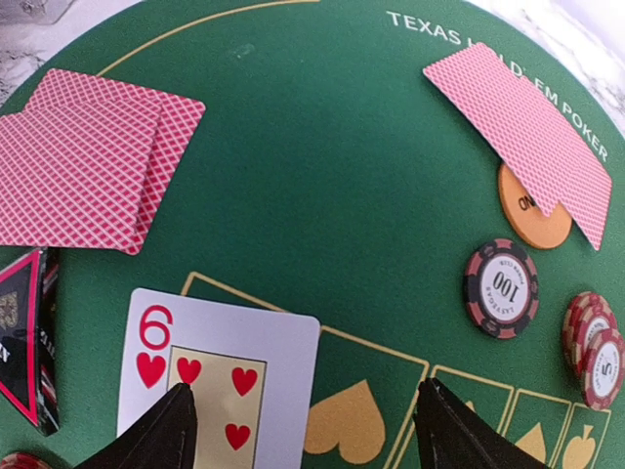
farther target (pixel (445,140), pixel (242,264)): Pixel (445,140)
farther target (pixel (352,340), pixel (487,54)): Pixel (487,54)
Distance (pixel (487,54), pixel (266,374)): 19.1cm
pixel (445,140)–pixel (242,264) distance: 9.7cm
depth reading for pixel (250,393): 9.9cm
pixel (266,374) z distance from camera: 10.1cm
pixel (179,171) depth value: 11.3cm
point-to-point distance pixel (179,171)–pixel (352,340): 8.3cm
